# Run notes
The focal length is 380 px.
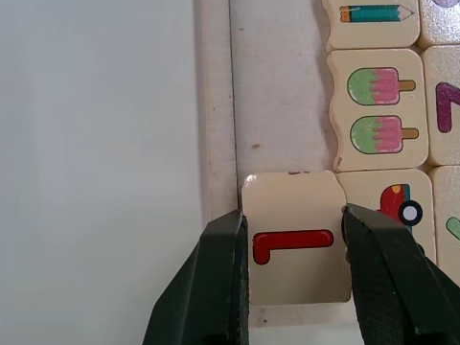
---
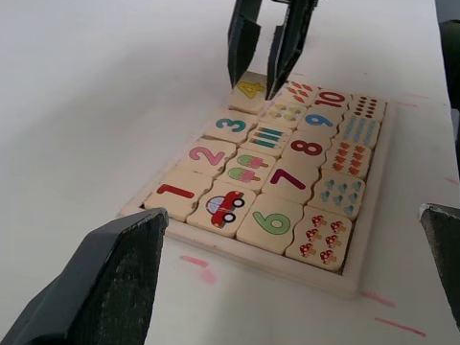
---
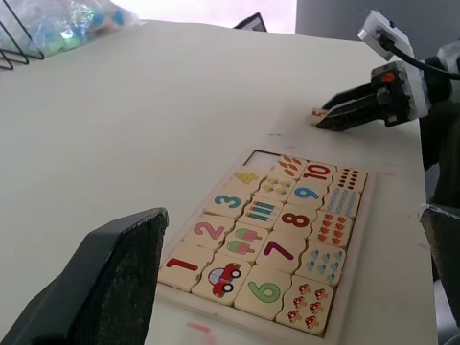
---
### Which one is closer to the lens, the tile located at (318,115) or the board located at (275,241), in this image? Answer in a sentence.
It looks like the board is nearer.

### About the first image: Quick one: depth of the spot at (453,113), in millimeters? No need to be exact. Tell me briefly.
Somewhere near 107 millimeters.

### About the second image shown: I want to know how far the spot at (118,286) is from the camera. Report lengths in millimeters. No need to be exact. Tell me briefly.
Estimated at 70 millimeters.

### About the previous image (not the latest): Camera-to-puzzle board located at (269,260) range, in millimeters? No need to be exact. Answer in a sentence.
It's roughly 186 millimeters from the lens.

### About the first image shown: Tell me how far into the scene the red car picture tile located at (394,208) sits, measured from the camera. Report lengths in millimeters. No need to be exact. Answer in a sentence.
It's about 107 millimeters away.

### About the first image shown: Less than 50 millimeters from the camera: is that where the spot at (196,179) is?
no

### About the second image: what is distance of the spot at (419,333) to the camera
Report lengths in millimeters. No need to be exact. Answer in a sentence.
That's 157 millimeters.

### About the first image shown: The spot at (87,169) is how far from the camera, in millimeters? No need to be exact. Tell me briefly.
Maybe 111 millimeters.

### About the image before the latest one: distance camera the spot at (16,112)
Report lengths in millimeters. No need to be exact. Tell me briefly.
Depth: 287 millimeters.

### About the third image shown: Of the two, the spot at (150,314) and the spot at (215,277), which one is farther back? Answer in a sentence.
It's the spot at (215,277).

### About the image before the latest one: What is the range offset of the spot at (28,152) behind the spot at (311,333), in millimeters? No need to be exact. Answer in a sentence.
That's about 91 millimeters.

